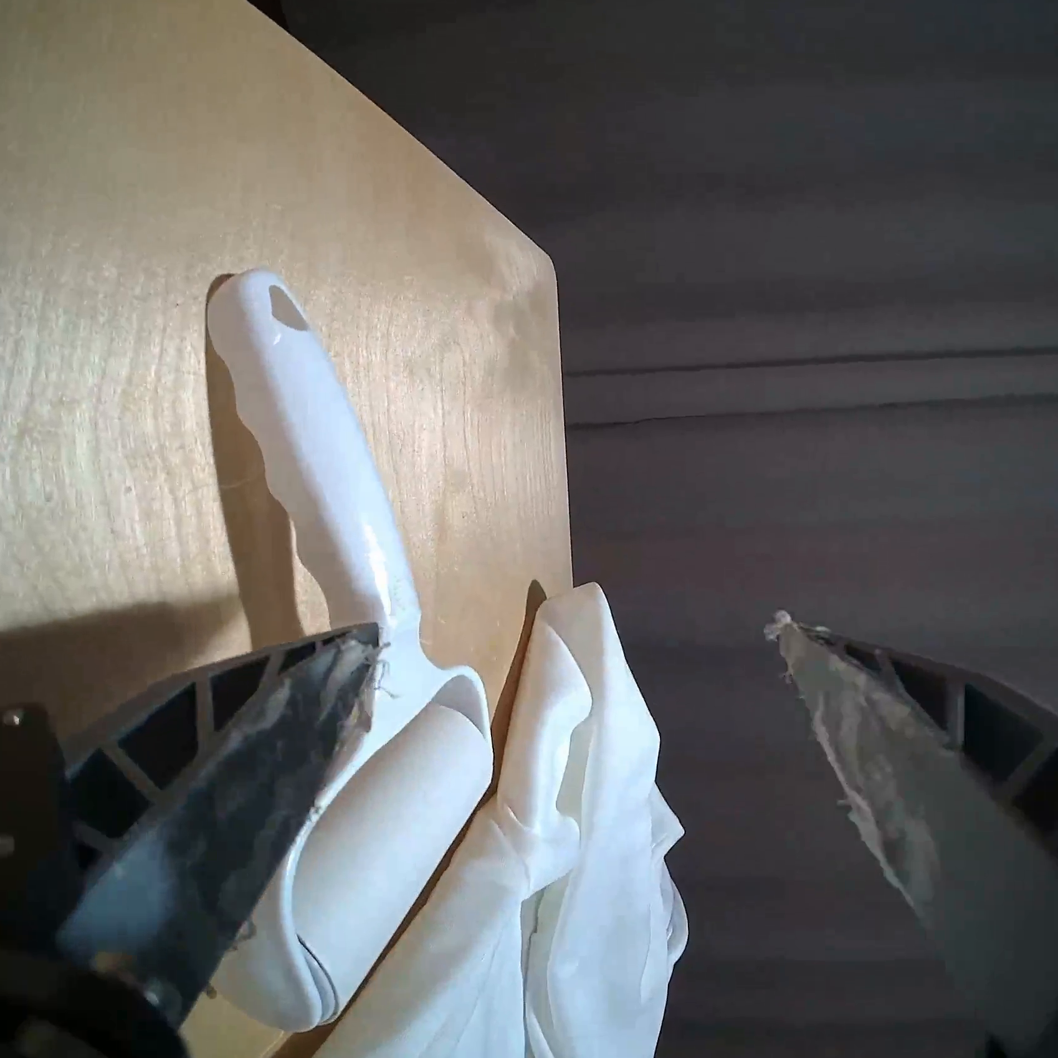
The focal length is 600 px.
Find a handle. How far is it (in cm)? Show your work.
Location: (292, 405)
Endpoints: (239, 274), (390, 640)
Size in the image = sqrt((390 - 239)^2 + (640 - 274)^2) = 396 px
Physical size ≈ 10.1 cm
Distance = focal length * physical size / size in the image = 600 * 10.1 / 396 = 15.3 cm
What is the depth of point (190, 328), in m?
0.146
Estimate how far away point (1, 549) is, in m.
0.097
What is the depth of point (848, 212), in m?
0.921
